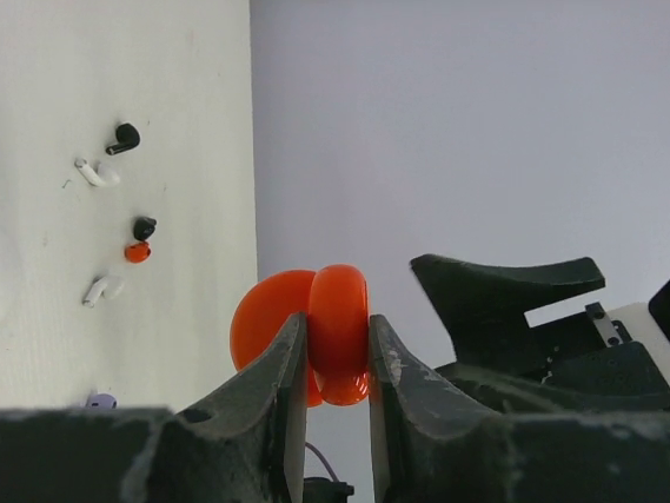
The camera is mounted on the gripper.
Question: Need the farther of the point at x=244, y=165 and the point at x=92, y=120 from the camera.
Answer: point at x=244, y=165

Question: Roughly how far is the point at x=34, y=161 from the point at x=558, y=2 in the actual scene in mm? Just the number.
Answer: 841

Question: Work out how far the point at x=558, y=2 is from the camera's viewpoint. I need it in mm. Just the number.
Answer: 770

